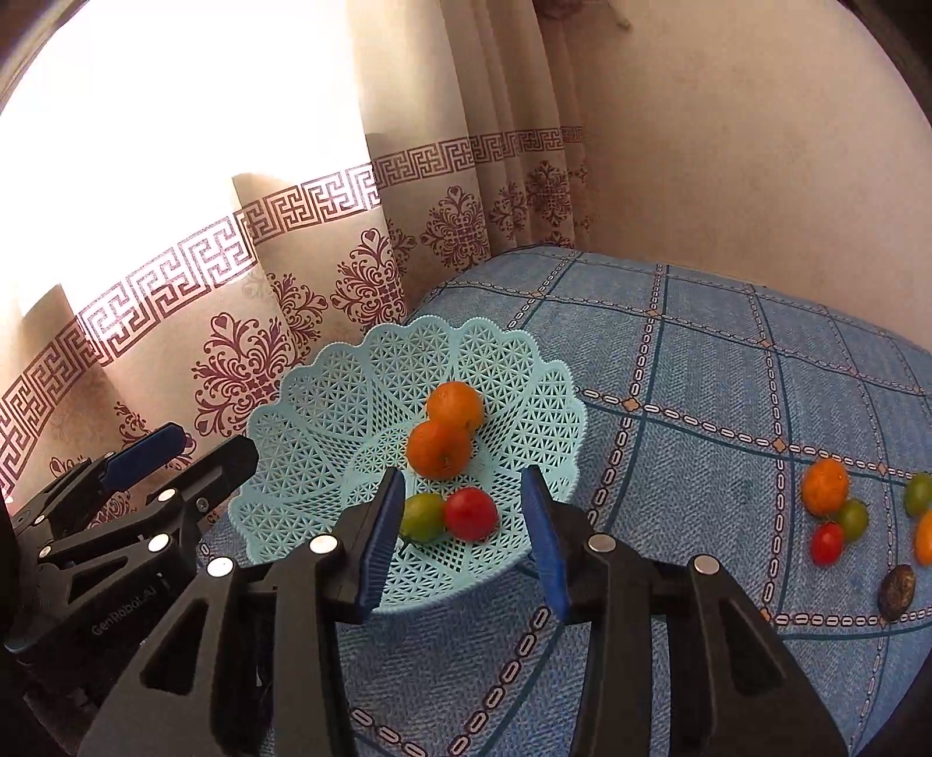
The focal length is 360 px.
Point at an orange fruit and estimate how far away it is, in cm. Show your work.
Position in the image: (438, 450)
Opposite edges: (407, 442), (469, 460)
Apparent span = √((469 − 407)² + (460 − 442)²) = 65 px
Physical span ≈ 3.9 cm
Distance = focal length × physical span / apparent span = 360 × 3.9 / 65 = 21.6 cm
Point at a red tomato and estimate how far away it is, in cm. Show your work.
Position in the image: (470, 513)
Opposite edges: (444, 514), (498, 514)
Apparent span = 498 − 444 = 54 px
Physical span ≈ 2.8 cm
Distance = focal length × physical span / apparent span = 360 × 2.8 / 54 = 18.7 cm
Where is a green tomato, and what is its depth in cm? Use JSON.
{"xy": [422, 522], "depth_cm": 18.0}
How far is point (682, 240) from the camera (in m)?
0.842
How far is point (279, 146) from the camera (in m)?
0.268
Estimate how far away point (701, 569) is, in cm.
6.0
